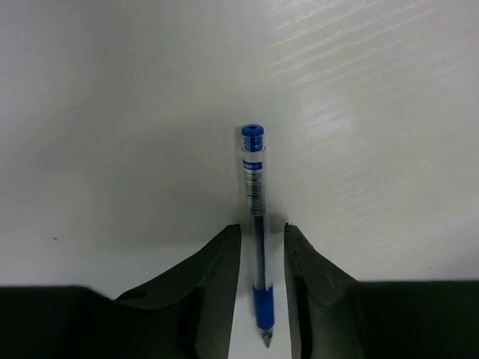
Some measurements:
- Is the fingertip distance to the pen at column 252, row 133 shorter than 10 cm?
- yep
